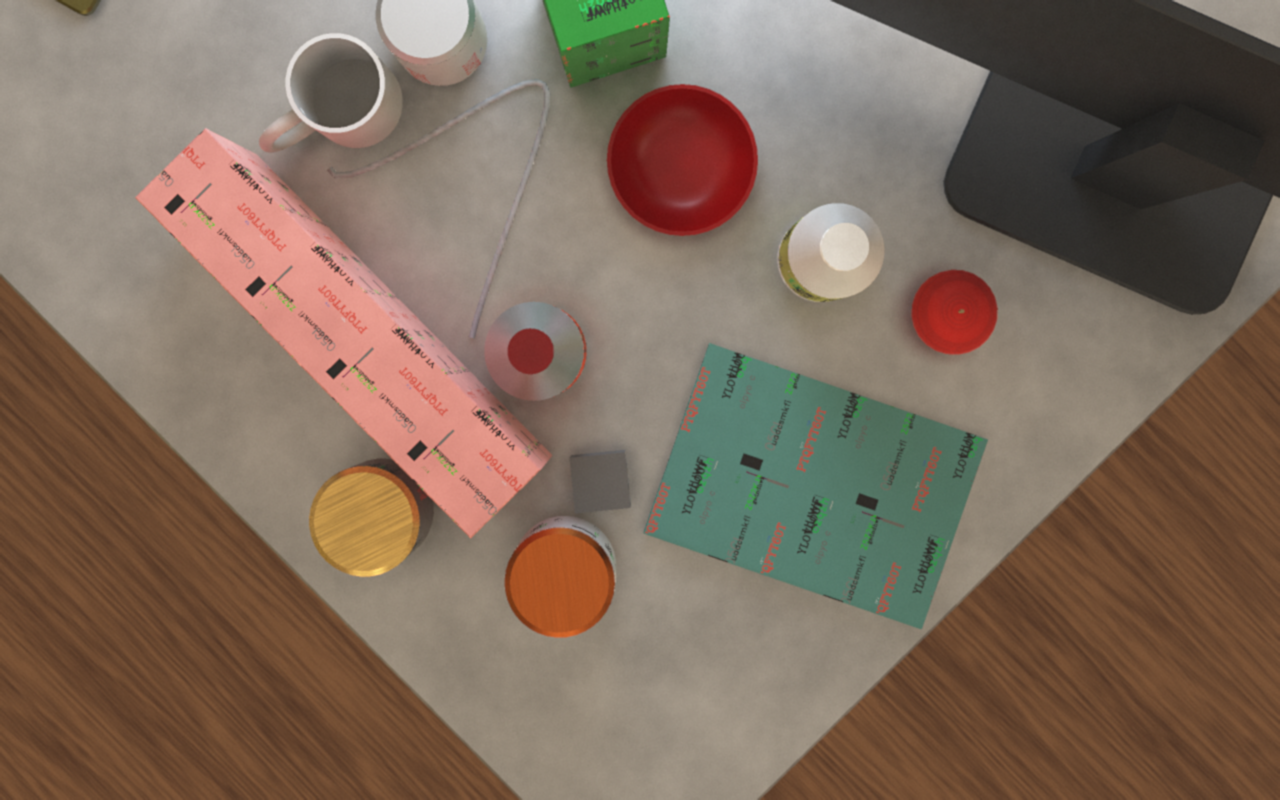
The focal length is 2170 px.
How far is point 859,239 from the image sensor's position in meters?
1.371

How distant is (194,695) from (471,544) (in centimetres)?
88.6

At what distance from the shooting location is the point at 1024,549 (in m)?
2.339

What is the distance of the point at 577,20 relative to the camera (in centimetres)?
136.6

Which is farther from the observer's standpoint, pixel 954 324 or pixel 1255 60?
pixel 954 324

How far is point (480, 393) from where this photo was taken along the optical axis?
1.471 m

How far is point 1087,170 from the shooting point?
4.886 ft

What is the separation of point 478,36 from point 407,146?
114mm

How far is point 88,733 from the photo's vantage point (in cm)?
234.3

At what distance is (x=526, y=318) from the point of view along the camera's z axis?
143.8 cm

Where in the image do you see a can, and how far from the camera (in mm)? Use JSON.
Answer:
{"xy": [433, 37], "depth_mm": 1431}

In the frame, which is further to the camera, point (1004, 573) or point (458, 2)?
point (1004, 573)

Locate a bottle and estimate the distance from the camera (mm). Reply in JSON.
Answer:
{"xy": [831, 253], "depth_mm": 1371}

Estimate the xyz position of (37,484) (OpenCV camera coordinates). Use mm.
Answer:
(-647, 91, 2337)

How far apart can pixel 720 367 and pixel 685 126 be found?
0.174 meters

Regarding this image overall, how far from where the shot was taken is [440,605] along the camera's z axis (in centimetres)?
156.2

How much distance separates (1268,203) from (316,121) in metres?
0.677

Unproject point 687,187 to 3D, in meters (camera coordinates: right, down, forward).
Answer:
(0.034, -0.152, 1.551)

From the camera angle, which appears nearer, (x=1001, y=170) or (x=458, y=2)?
(x=458, y=2)
